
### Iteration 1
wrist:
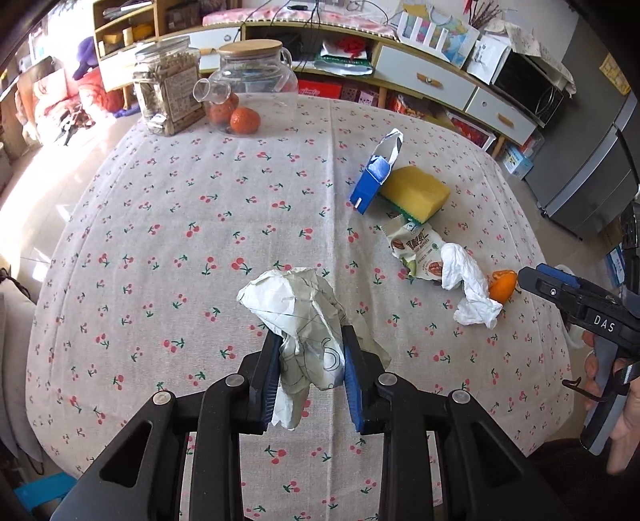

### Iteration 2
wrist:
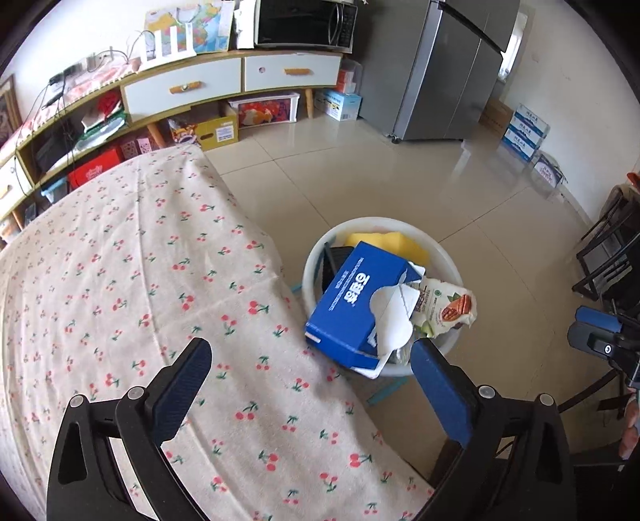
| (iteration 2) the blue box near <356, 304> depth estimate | 19cm |
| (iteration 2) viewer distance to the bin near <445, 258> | 28cm |
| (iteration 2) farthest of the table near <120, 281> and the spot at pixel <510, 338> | the spot at pixel <510, 338> |
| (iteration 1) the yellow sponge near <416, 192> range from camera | 22cm |
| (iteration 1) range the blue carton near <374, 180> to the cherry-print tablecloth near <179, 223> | 19cm |
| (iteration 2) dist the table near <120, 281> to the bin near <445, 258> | 37cm |
